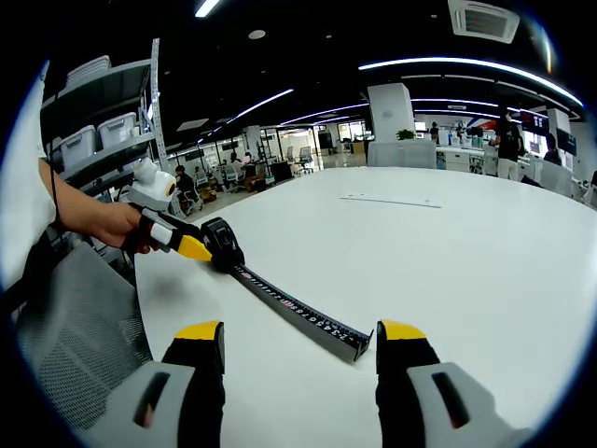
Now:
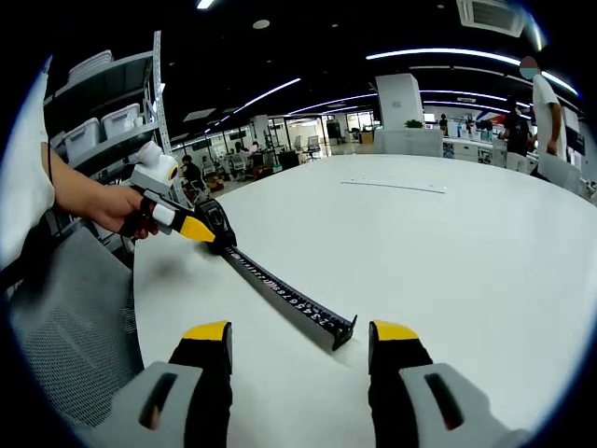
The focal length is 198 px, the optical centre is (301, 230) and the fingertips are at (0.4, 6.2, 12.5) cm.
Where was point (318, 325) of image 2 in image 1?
[340, 340]
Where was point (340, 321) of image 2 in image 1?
[358, 335]
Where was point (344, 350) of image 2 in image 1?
[363, 360]
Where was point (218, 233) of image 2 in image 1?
[225, 252]
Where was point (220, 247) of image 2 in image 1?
[228, 266]
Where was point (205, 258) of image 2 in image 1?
[213, 276]
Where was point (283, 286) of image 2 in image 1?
[300, 305]
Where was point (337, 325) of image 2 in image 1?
[356, 339]
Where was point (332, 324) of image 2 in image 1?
[351, 338]
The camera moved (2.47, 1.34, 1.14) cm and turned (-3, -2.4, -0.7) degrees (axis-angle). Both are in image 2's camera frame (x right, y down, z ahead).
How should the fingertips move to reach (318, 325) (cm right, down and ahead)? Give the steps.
Match in image 1: (340, 340)
Lens distortion: too large to triangulate
Depth by eye ≈ 14.0 cm
Right of the camera ≈ 1.3 cm
Down from the camera ≈ 7.3 cm
Offset = (right, down, depth) - fingertips = (1.3, 7.3, 14.0) - (0.4, 6.2, 12.5) = (0.9, 1.1, 1.5) cm
Would the fingertips close on that exact spot? maybe
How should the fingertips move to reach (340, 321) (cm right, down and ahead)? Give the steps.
Match in image 1: (358, 335)
Lens distortion: too large to triangulate
Depth by eye ≈ 14.0 cm
Right of the camera ≈ 3.0 cm
Down from the camera ≈ 7.0 cm
Offset = (right, down, depth) - fingertips = (3.0, 7.0, 14.0) - (0.4, 6.2, 12.5) = (2.6, 0.8, 1.5) cm
Would the fingertips close on that exact spot? maybe
